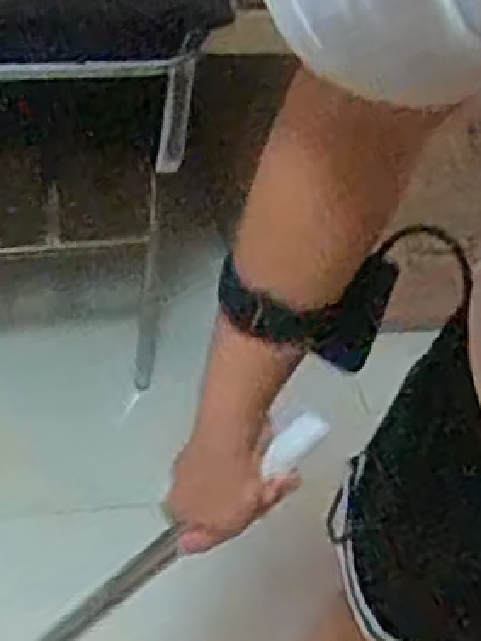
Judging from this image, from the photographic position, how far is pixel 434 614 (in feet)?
2.395

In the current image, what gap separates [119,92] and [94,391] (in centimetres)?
57.6

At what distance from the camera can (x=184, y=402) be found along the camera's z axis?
4.747ft

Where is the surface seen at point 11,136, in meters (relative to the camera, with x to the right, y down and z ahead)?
(-0.258, -0.205, 1.028)

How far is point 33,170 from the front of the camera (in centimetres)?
108.0

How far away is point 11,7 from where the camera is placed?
2.682 feet

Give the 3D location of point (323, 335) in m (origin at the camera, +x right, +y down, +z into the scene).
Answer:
(0.044, 0.007, 0.545)

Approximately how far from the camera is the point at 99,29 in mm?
847

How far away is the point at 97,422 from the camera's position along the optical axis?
1.466 m

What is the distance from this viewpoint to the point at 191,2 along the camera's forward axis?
86.4 centimetres

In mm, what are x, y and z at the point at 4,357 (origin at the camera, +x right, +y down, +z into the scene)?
(-365, 59, 1446)

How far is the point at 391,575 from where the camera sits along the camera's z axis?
73.6 cm

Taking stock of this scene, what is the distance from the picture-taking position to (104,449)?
1469mm
